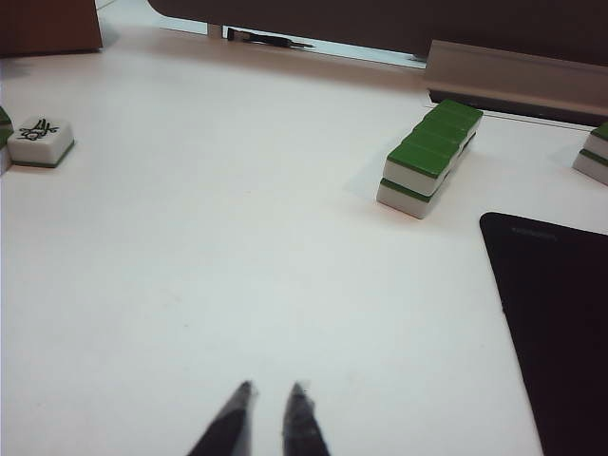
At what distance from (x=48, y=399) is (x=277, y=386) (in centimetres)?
10.8

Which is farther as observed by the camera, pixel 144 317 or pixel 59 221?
pixel 59 221

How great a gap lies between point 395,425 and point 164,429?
111mm

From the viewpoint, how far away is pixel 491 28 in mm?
625

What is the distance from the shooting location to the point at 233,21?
2.121 ft

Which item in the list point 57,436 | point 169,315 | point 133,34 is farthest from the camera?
point 133,34

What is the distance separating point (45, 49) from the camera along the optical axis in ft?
1.718

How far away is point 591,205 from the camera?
41.7 cm

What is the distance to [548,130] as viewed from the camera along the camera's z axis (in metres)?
0.551

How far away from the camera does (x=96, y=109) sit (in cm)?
43.7

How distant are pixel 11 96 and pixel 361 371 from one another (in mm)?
439

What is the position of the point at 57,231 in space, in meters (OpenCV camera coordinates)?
(-0.172, 0.001, 0.294)

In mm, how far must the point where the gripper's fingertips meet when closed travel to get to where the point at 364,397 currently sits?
145

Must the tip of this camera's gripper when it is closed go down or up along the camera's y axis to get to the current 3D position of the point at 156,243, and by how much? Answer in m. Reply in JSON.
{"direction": "up", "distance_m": 0.028}

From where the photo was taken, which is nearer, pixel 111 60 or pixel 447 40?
pixel 111 60

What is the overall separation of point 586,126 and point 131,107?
1.858 ft

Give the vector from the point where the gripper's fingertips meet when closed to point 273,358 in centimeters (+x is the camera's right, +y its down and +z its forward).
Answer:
(-1.2, 3.3, 14.3)

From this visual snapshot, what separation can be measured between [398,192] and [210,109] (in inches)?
9.32

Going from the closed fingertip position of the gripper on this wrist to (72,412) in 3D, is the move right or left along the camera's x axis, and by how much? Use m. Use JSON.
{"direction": "left", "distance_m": 0.102}

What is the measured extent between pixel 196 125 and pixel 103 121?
0.284ft

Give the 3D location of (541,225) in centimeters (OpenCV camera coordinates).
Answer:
(19.6, -0.3, 37.0)

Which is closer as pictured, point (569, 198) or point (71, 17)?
point (569, 198)

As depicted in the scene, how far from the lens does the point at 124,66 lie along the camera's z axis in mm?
535

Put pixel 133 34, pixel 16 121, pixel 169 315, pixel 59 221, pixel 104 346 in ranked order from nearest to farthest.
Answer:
pixel 104 346 → pixel 169 315 → pixel 59 221 → pixel 16 121 → pixel 133 34

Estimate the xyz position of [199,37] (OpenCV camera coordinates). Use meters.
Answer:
(-0.171, -0.290, 0.656)

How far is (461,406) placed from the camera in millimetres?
230

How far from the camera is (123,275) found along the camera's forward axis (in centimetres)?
27.0
